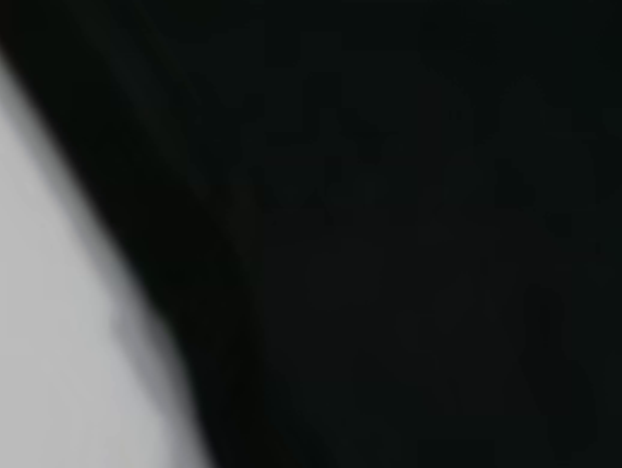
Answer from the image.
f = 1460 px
<question>Camera-to-shirt at pixel (611,322) range?
(A) 36.6 centimetres
(B) 308.0 centimetres
(C) 151.4 centimetres
(D) 74.4 centimetres</question>
<answer>A</answer>
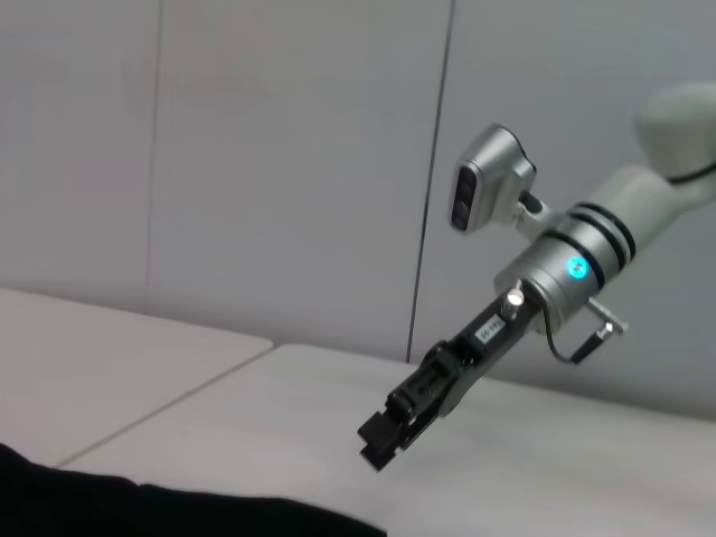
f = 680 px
<question>Camera-to-grey wall at pixel (281,147) range?
(A) 87.6 centimetres
(B) 44.0 centimetres</question>
<answer>A</answer>
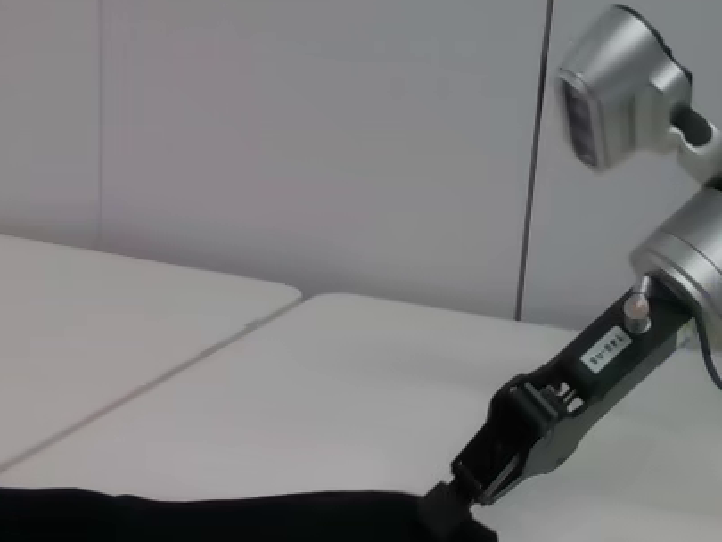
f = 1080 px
<question>Camera-to-spot at pixel (113,339) range?
(A) 38.7 centimetres
(B) 73.0 centimetres
(C) 20.5 centimetres
(D) 10.9 centimetres</question>
<answer>B</answer>
